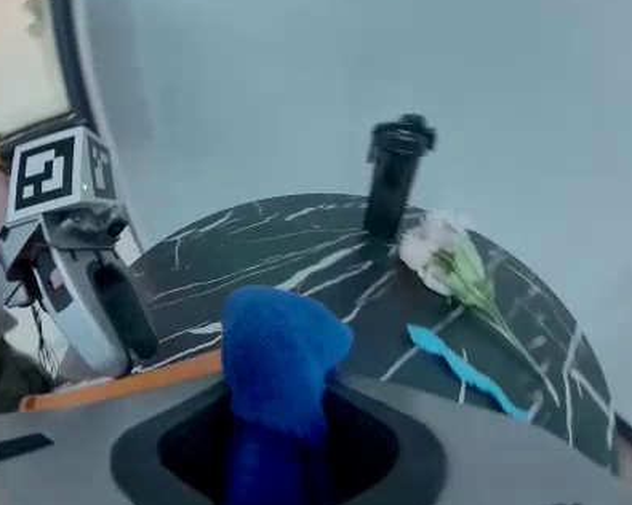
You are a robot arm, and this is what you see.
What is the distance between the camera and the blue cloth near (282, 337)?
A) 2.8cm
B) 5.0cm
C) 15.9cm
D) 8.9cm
D
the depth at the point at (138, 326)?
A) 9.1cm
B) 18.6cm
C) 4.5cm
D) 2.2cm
B
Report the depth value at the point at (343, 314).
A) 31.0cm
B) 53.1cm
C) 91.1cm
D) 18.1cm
A
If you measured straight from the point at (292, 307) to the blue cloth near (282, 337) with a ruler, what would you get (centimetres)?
1.4cm.
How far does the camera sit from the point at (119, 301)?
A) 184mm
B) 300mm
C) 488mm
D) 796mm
A
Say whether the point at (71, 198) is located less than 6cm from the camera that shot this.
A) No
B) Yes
A
